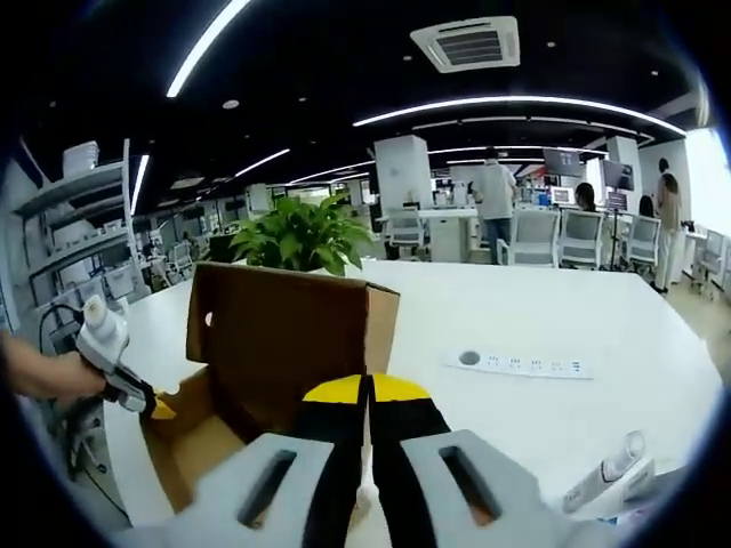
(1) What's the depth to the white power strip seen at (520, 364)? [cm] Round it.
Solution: Close to 33 cm.
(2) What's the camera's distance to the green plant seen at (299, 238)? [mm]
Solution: 576 mm or so.
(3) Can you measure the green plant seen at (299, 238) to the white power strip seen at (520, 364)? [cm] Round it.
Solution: Just about 55 cm.
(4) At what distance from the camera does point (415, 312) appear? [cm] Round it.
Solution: Somewhere near 60 cm.
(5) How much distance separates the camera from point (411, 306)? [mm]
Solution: The camera is 630 mm from point (411, 306).
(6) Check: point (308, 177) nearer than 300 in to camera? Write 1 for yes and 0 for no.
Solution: 1
